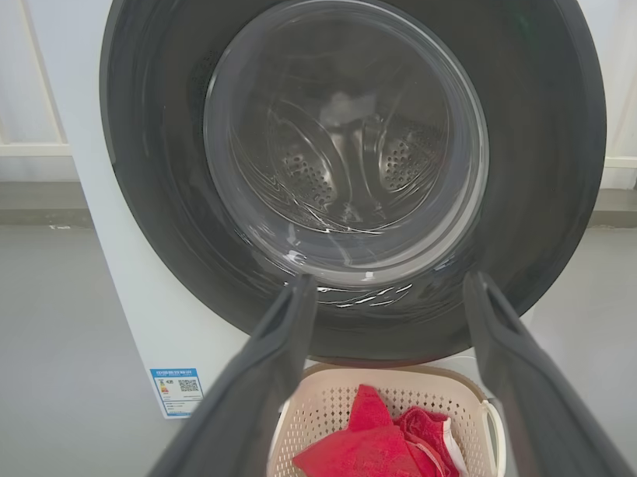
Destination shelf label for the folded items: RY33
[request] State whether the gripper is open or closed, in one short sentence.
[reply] The gripper is open.
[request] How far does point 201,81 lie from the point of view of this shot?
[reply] 39.8 cm or so.
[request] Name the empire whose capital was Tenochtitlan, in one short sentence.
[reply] Tenochtitlan was the capital of the Aztec Empire.
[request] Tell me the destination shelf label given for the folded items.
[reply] Shelf RY33
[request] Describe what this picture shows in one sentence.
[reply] A gripper is held in front of a white front-loading washing machine with a large dark round door, above a pale basket holding red fabric.
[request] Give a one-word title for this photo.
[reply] Laundry
